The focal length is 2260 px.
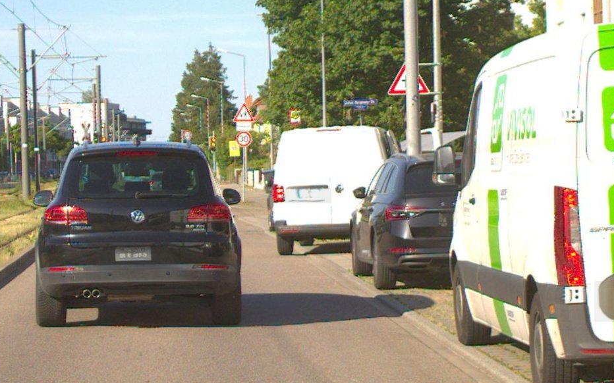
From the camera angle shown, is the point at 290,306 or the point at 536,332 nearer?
the point at 536,332

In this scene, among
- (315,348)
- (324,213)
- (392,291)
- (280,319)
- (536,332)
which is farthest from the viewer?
(324,213)

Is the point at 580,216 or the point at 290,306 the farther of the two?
the point at 290,306

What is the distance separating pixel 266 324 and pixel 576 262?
24.1 feet

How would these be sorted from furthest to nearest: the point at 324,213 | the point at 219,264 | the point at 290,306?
the point at 324,213
the point at 290,306
the point at 219,264

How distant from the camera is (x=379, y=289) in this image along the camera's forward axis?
25.2m

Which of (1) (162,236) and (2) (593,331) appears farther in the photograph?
(1) (162,236)

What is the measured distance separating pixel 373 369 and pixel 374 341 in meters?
2.24

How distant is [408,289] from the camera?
24.6 metres

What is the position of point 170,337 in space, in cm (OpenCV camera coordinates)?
(-114, 122, 1892)

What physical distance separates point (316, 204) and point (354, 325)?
14.4 m

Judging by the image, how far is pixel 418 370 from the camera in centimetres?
1617

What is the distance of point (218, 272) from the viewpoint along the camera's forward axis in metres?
18.8

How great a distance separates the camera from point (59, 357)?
1718 centimetres

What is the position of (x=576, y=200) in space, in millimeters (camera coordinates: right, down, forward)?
(1550, 50, 13091)

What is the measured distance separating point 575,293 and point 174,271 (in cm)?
639

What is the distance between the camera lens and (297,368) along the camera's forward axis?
16338mm

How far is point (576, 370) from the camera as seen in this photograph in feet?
44.1

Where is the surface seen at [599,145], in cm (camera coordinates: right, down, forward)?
(166, -26, 1295)

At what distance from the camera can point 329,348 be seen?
17849 millimetres

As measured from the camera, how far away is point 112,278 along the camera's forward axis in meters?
19.0

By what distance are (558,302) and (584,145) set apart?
3.60 ft

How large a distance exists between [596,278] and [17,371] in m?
4.78
